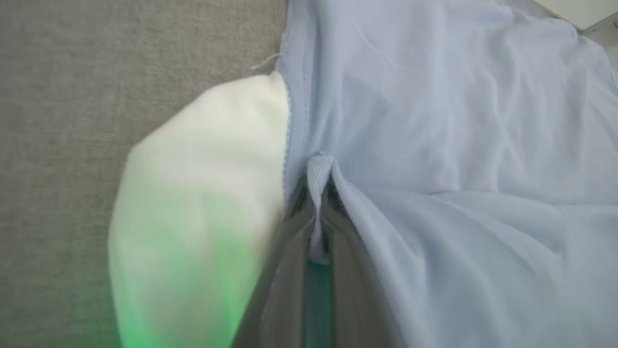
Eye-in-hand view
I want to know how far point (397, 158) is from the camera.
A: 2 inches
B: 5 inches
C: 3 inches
B

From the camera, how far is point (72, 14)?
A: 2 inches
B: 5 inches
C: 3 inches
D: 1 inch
C

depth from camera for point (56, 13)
3 inches

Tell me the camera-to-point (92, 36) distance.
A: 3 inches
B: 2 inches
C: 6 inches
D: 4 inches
A

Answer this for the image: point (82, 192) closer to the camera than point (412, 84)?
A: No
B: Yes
B

